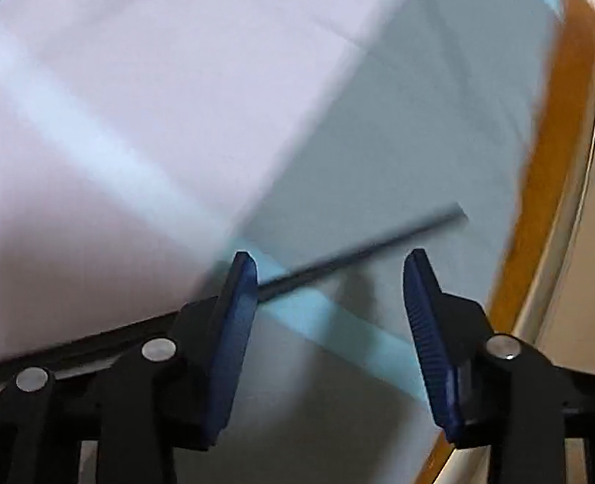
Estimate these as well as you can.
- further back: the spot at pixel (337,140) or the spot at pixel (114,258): The spot at pixel (337,140)
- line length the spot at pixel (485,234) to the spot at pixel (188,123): 124 mm
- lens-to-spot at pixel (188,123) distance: 149 mm
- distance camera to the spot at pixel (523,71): 186 mm
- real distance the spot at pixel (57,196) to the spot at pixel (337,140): 102 mm
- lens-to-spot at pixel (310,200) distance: 157 mm
